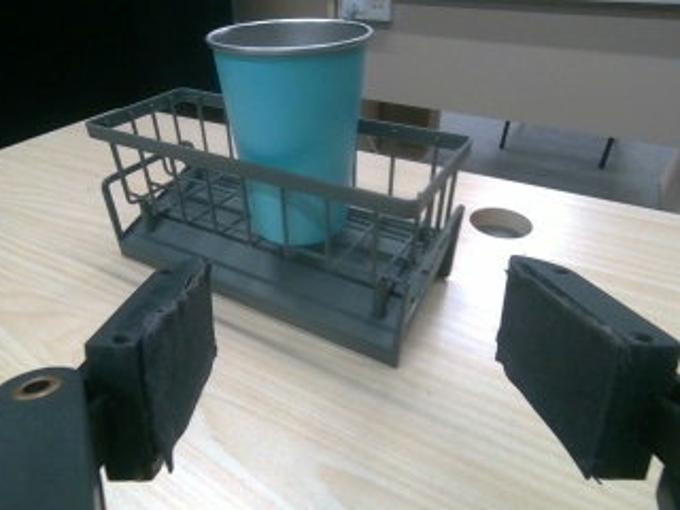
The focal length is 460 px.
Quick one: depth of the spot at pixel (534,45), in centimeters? It's 138.8 cm away.
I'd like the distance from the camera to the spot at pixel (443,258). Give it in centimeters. I'd say 31.7 cm.
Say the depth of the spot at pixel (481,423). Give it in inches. It's 9.2 in away.
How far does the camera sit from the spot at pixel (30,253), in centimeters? It's roughly 35.2 cm from the lens.
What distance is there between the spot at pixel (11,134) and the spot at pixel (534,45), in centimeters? Around 140.5 cm, point to point.
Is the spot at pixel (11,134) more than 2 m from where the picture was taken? no
